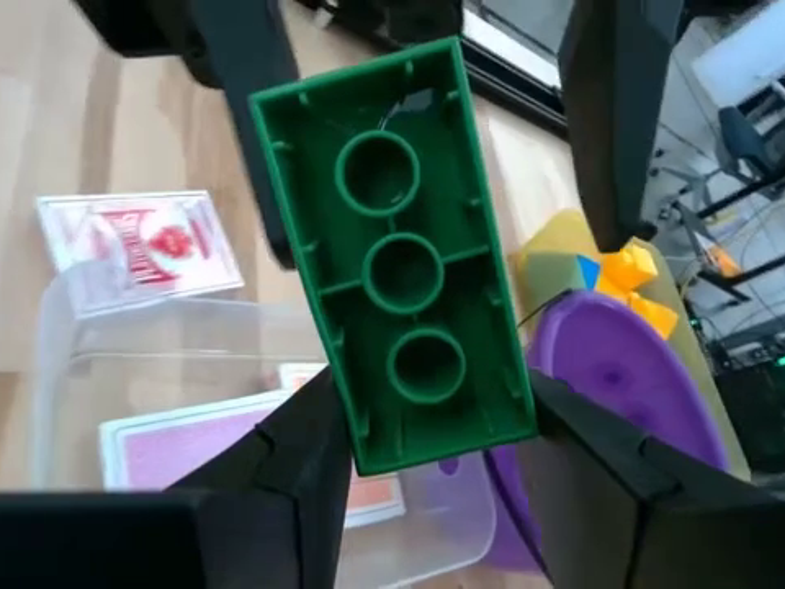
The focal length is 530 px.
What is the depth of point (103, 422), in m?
0.230
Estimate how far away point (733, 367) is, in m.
2.742
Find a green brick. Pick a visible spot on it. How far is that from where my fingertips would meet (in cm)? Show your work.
Where the fingertips would meet: pixel (435, 387), depth ≈ 10.9 cm
Green brick: pixel (368, 138), depth ≈ 8.0 cm
Forward = object depth - fingertip depth = 8.0 - 10.9 = -2.9 cm
Right of the fingertips ≈ -1.3 cm
Down from the fingertips ≈ -4.2 cm
Straight-line distance = √(forward² + right² + down²) = √((-2.9)² + (-1.3)² + (-4.2)²) = 5.3 cm
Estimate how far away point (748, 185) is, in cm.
325.6
